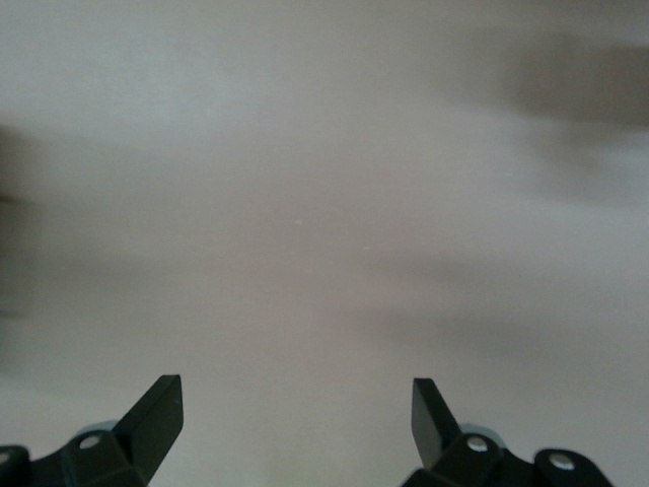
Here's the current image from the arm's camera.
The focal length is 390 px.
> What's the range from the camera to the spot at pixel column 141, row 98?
Around 495 mm.
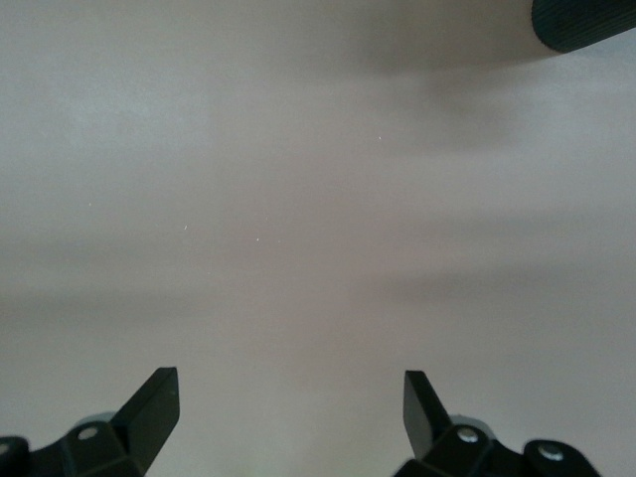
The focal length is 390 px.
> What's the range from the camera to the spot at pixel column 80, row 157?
Around 498 mm.
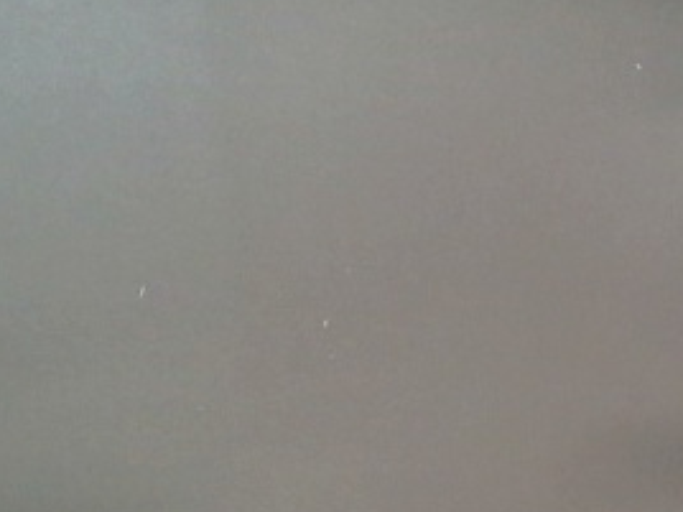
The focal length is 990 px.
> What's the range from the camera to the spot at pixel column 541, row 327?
Around 516 mm.
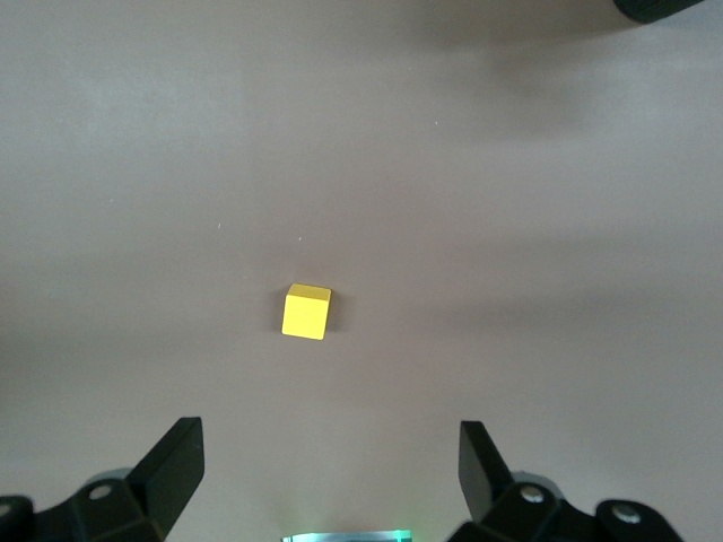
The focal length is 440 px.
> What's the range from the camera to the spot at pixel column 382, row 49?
Around 478 mm.
